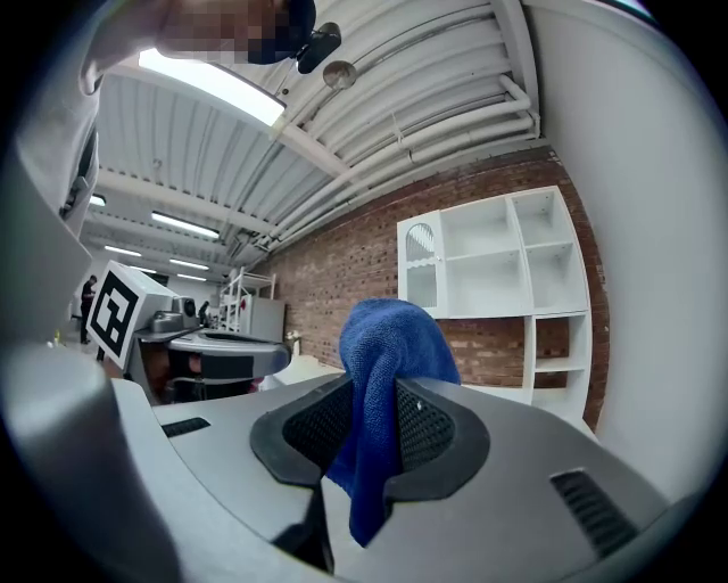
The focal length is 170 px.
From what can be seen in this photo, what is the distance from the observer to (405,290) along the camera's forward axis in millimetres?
1030

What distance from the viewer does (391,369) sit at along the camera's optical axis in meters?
0.097

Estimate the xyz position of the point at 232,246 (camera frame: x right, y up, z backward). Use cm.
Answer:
(-327.2, 105.4, -331.8)

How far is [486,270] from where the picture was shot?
97.3 cm

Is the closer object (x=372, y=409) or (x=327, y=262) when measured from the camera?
(x=372, y=409)

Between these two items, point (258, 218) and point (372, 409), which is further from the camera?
point (258, 218)

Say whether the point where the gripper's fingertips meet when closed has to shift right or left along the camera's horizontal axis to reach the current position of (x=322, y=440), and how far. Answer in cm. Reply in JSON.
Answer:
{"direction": "left", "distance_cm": 1.8}

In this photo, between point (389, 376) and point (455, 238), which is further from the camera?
point (455, 238)

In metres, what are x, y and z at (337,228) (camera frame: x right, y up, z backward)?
(-0.448, 0.813, -2.114)

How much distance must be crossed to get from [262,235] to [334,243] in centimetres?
193.2

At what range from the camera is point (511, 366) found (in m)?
0.849

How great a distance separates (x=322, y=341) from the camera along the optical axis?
193.9 centimetres

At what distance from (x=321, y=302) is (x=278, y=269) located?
1691mm

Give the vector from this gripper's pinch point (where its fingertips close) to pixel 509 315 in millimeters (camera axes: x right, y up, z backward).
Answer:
(653, -63, -577)

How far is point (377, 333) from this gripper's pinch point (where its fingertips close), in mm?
28

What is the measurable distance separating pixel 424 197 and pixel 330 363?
194.2 cm

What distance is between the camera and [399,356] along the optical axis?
10.2 cm

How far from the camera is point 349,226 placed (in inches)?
77.43

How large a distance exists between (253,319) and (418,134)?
9.092 ft

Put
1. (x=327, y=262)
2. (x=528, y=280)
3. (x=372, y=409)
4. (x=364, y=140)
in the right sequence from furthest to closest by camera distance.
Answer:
1. (x=327, y=262)
2. (x=364, y=140)
3. (x=528, y=280)
4. (x=372, y=409)

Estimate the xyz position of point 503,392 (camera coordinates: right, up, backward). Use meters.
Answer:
(0.778, -0.598, -0.785)

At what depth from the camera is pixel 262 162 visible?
1535 mm

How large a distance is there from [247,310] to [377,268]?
197.7 centimetres

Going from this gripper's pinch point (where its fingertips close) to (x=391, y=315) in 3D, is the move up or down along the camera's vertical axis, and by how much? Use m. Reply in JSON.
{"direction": "up", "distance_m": 0.036}

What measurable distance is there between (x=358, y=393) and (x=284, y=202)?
9.747ft

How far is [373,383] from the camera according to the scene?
0.096 m

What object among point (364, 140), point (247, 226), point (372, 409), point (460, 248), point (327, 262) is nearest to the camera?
point (372, 409)
